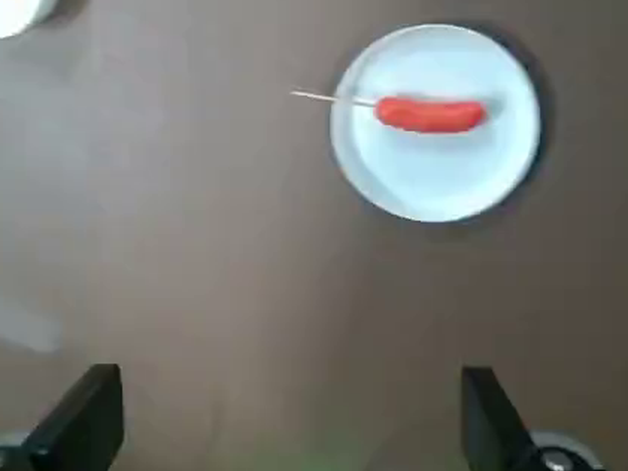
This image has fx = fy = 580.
Question: Right or left: which way to slide the gripper toward the plate @ <434, 182>?
Answer: Right for the plate @ <434, 182>.

Question: What is the remaining forward travel for the fingers to reach the plate @ <434, 182>?
Answer: 0.402 meters.

